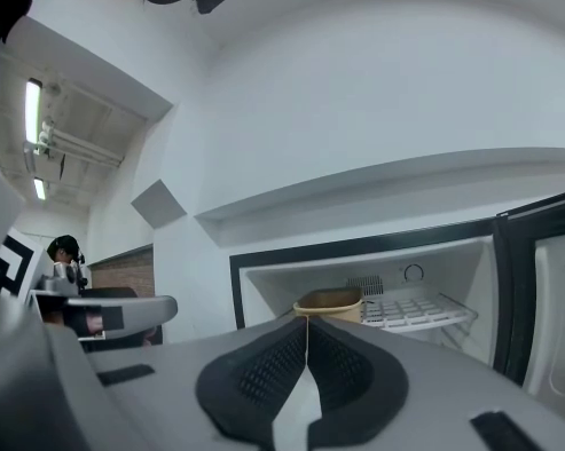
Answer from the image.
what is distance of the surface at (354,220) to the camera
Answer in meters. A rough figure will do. Its depth is about 0.61 m.
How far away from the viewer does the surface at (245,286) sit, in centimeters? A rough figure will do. 28 cm from the camera.
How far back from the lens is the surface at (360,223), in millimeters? 599 mm from the camera.
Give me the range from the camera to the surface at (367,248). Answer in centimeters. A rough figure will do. The surface at (367,248) sits about 20 cm away.
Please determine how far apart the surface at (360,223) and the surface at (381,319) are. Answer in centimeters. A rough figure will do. 42 cm or so.
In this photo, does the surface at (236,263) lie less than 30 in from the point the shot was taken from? yes
